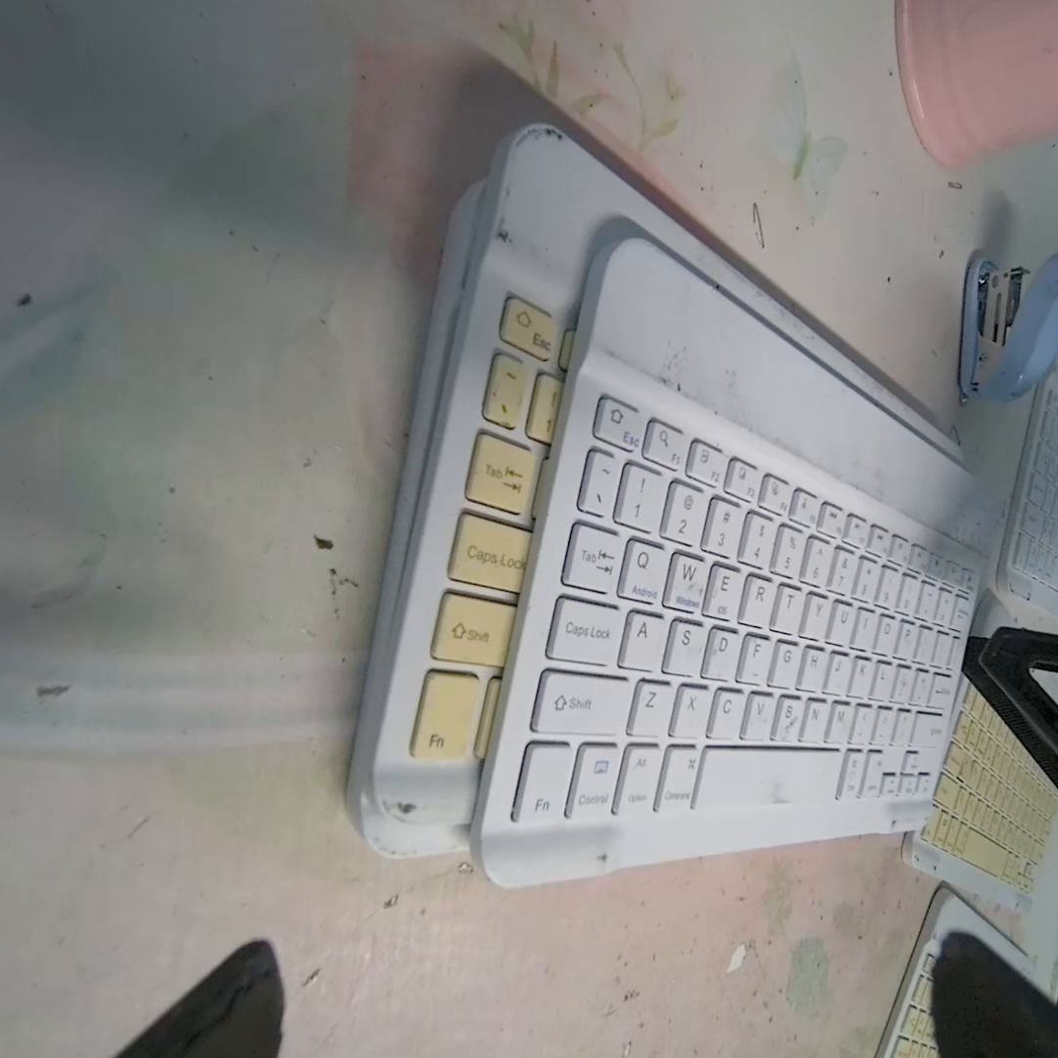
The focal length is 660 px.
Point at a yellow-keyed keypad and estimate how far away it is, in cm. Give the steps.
Location: (447, 707)
Edge pixels: (439, 758), (456, 672)
Apparent size = √((456 − 439)² + (758 − 672)²) = 88 px
Actual size ≈ 1.8 cm
Distance from the camera = focal length × actual size ÷ apparent size = 660 × 1.8 ÷ 88 = 13.5 cm
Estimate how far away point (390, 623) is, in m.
0.150
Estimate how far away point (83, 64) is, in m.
0.109
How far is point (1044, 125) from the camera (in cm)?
24.8
